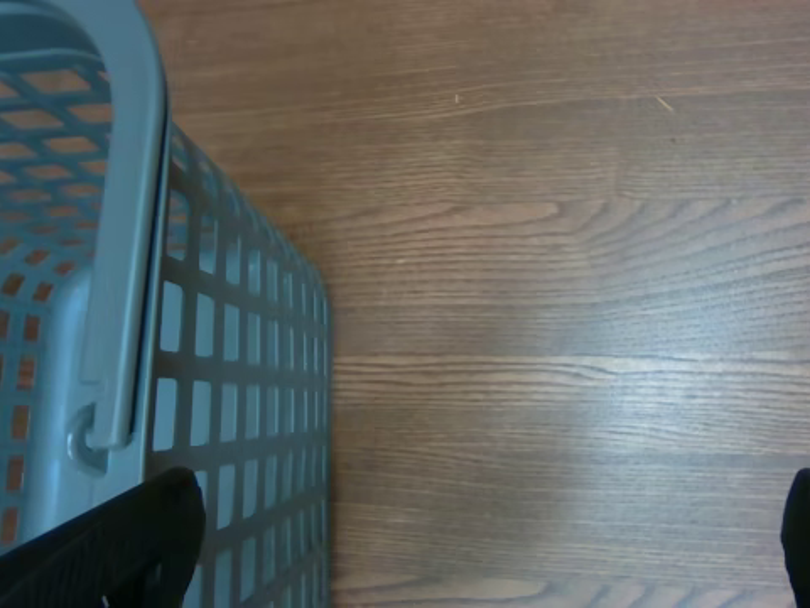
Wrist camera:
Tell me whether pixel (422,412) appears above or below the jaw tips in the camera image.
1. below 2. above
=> 2. above
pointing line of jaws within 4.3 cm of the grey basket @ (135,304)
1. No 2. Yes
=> 1. No
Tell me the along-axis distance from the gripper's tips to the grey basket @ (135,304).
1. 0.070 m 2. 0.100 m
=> 1. 0.070 m
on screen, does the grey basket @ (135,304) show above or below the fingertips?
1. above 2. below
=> 1. above
